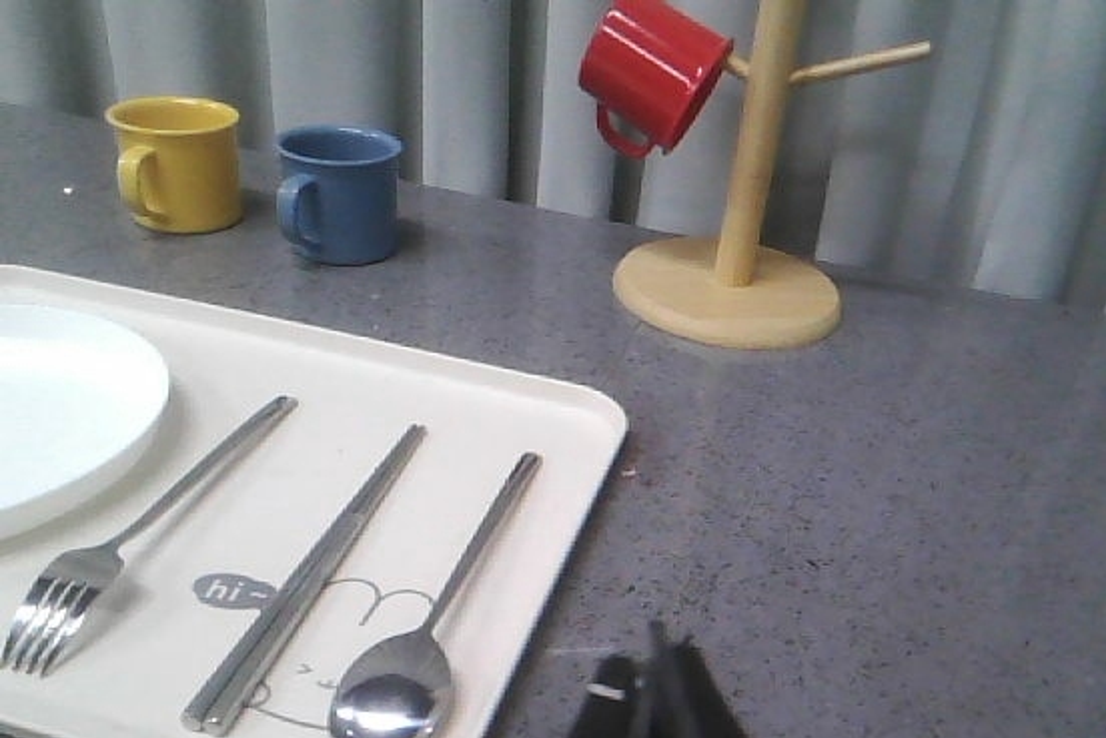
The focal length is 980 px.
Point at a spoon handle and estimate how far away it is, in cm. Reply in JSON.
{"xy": [527, 462], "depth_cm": 45.3}
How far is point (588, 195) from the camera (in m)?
0.748
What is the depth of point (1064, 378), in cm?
59.8
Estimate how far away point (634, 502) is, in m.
0.443
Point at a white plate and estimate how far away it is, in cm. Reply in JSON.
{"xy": [83, 382], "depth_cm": 46.6}
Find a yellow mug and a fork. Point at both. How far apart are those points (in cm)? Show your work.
Yellow mug: at (181, 165), depth: about 61.4 cm
Fork: at (77, 576), depth: about 34.2 cm
Gap across the image: about 23.8 cm
Depth gap = 61.4 - 34.2 = 27.2 cm
Straight-line distance = sqrt(gap across the image^2 + depth gap^2) = sqrt(23.8^2 + 27.2^2) = 36.1 cm
